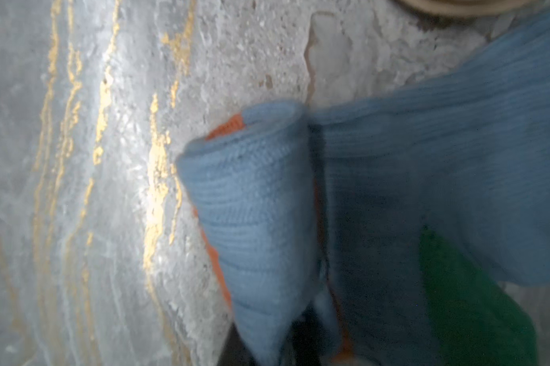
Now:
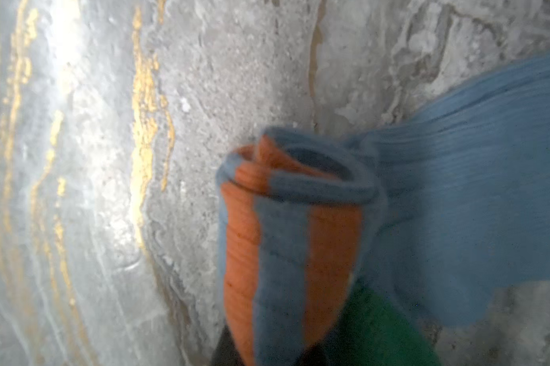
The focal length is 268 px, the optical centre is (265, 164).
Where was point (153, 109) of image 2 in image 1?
[164, 176]
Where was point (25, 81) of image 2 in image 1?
[68, 155]
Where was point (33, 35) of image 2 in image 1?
[76, 121]
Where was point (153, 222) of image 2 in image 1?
[161, 271]
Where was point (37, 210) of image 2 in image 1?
[70, 257]
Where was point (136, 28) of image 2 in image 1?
[153, 112]
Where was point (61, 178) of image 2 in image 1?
[89, 232]
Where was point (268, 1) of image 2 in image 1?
[262, 84]
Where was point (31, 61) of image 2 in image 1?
[74, 140]
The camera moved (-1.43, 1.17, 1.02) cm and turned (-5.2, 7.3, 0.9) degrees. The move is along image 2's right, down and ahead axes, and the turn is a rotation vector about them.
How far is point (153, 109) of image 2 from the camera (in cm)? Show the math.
In image 1: (164, 176)
Lens distortion: small
Without the rotation = (164, 176) rotated by (5.2, -7.3, -0.9) degrees = (123, 154)
Disparity in y = 154 - 109 = 45 px
Pixels from centre = 154 - 164 = -10 px
Depth = (focal length · move down - pixels from centre · move ahead) / disparity = (268 · 1.17 - (-10) · 1.02) / 45 = (313.56 - (-10.2)) / 45 = 323.76 / 45 = 7.2 cm
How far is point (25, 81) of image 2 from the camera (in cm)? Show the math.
In image 1: (68, 155)
Lens distortion: small
Without the rotation = (68, 155) rotated by (5.2, -7.3, -0.9) degrees = (8, 132)
Disparity in y = 132 - 81 = 51 px
Pixels from centre = 132 - 164 = -32 px
Depth = (focal length · move down - pixels from centre · move ahead) / disparity = (268 · 1.17 - (-32) · 1.02) / 51 = (313.56 - (-32.64)) / 51 = 346.2 / 51 = 6.8 cm
